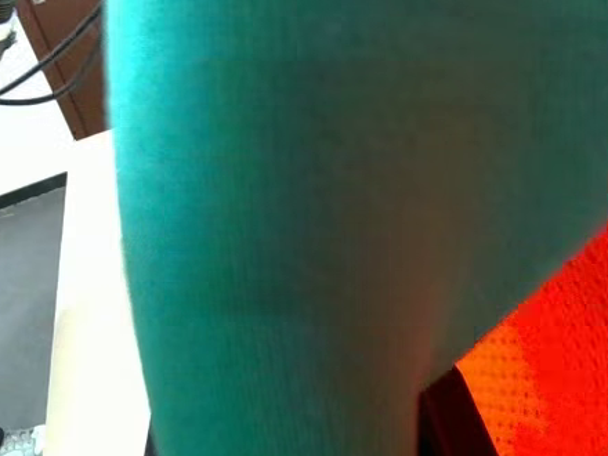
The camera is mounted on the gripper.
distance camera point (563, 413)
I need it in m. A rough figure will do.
Roughly 0.13 m from the viewpoint.

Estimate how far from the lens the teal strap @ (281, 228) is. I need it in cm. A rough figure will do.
Close to 5 cm.

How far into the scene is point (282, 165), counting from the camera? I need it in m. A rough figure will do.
That's 0.05 m.

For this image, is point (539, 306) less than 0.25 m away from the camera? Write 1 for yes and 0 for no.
1

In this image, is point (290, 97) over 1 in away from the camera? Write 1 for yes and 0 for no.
1

